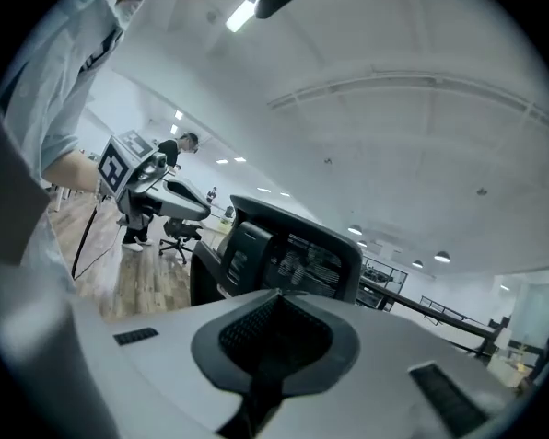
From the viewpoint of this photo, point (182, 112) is 1.68 m away.
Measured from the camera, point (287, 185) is 3.35 m away.
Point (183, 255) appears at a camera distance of 1.96 m.
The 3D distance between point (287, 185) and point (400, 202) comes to 3.11 m.
